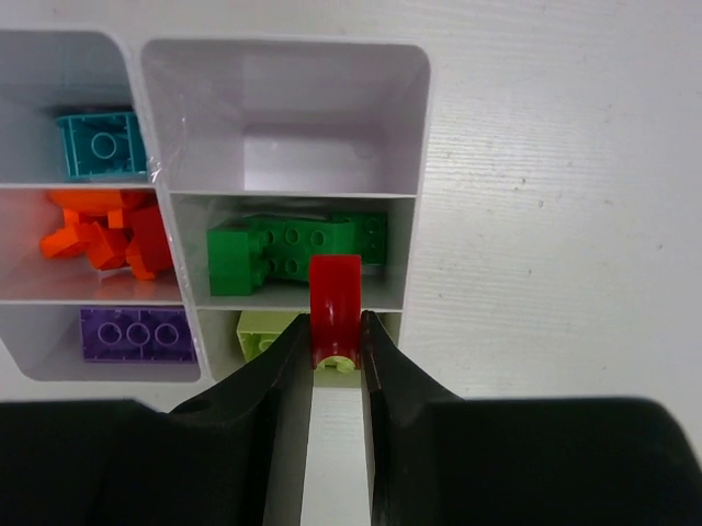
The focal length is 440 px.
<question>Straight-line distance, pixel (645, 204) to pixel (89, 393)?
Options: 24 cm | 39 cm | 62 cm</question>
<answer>39 cm</answer>
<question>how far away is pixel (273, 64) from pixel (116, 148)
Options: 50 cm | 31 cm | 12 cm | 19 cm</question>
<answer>12 cm</answer>
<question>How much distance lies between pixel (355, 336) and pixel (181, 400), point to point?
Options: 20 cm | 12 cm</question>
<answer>20 cm</answer>
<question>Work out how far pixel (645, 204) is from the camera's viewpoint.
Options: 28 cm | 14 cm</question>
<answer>28 cm</answer>
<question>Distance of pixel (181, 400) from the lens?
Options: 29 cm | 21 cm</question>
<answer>29 cm</answer>
